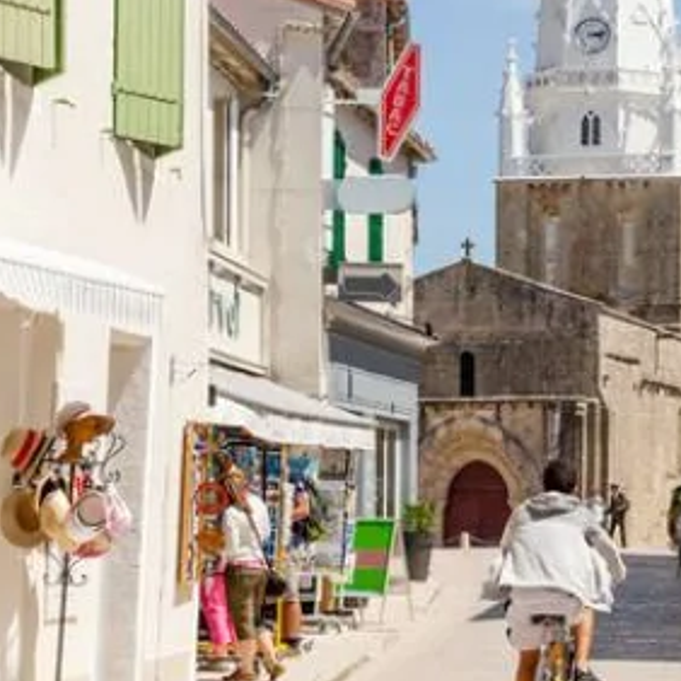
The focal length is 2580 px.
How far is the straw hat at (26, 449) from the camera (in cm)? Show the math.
Opposite edges: (22, 427), (22, 477)
Actual size ≈ 22.0 cm
Apparent size = 477 - 427 = 50 px
Depth = focal length · actual size / apparent size = 2580 · 22.0 / 50 = 1135.2 cm
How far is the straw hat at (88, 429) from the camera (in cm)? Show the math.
Opposite edges: (78, 402), (78, 463)
Actual size ≈ 27.8 cm
Apparent size = 463 - 402 = 61 px
Depth = focal length · actual size / apparent size = 2580 · 27.8 / 61 = 1175.8 cm
